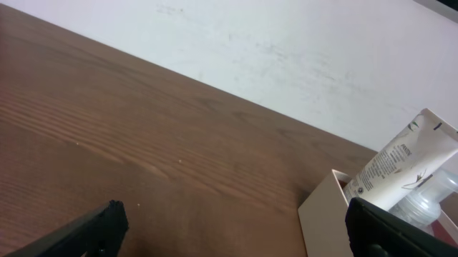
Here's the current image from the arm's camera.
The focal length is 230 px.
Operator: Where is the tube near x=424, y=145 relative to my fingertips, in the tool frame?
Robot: Right 18.9 centimeters / down 4.1 centimeters / forward 12.4 centimeters.
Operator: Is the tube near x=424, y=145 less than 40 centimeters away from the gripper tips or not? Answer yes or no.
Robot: Yes.
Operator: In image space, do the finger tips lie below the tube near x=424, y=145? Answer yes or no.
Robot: Yes.
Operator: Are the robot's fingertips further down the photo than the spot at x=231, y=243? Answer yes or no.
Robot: No.
